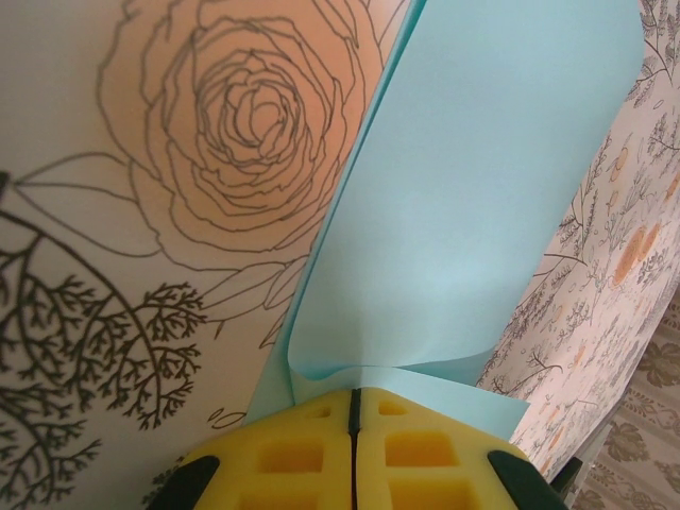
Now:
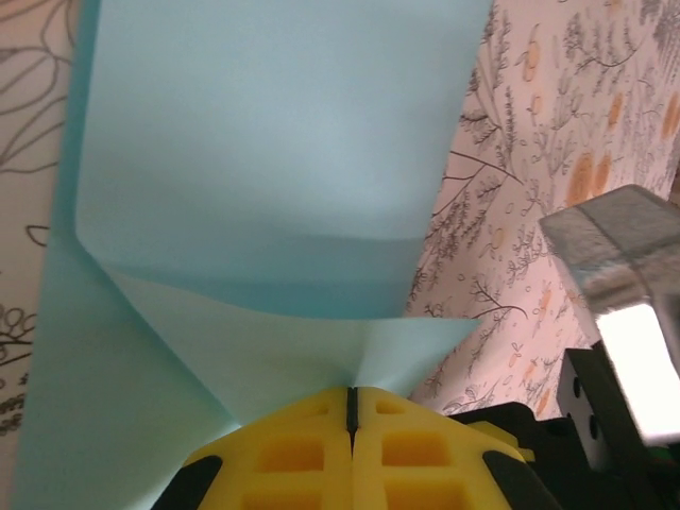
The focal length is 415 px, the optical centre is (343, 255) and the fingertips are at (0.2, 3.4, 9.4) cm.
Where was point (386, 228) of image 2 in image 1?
[479, 315]
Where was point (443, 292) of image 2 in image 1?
[508, 365]
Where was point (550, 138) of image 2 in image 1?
[617, 222]
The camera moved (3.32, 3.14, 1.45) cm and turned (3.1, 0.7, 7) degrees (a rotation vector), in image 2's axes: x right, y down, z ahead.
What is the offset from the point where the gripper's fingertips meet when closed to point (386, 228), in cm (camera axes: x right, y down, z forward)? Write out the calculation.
Same point in image 1: (479, 315)
Lens distortion: small
Corrected for the turn = (479, 315) rotated by (-3.1, -0.7, -7) degrees = (482, 321)
Shift in x = 482 - 386 = 96 px
Pixels from centre = 482 - 343 = 139 px
Depth = (focal length × move right - pixels from centre × move ahead) / shift = (415 × 3.32 - 139 × 1.45) / 96 = (1377.8 - 201.55) / 96 = 1176.25 / 96 = 12.3 cm
Right of the camera = (x - centre x) × depth / focal length = (386 - 343) × 12.3 / 415 = 1.3 cm
Down from the camera = (y - centre y) × depth / focal length = (228 - 255) × 12.3 / 415 = -0.8 cm
Offset = (right, down, depth) - fingertips = (1.3, -0.8, 12.3) - (0.2, 3.4, 9.4) = (1.1, -4.2, 2.9) cm
Would the fingertips close on that exact spot? no
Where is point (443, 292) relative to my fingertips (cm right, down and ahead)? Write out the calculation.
Same point in image 1: (508, 365)
Lens distortion: small
Corrected for the turn = (508, 365) rotated by (-3.1, -0.7, -7) degrees = (518, 368)
Shift in y = 368 - 292 = 76 px
Pixels from centre = 368 - 255 = 113 px
Depth = (focal length × move down - pixels from centre × move ahead) / shift = (415 × 3.14 - 113 × 1.45) / 76 = (1303.1 - 163.85) / 76 = 1139.25 / 76 = 15.0 cm
Right of the camera = (x - centre x) × depth / focal length = (443 - 343) × 15.0 / 415 = 3.6 cm
Down from the camera = (y - centre y) × depth / focal length = (292 - 255) × 15.0 / 415 = 1.3 cm
Offset = (right, down, depth) - fingertips = (3.6, 1.3, 15.0) - (0.2, 3.4, 9.4) = (3.4, -2.1, 5.6) cm
Would the fingertips close on that exact spot? no
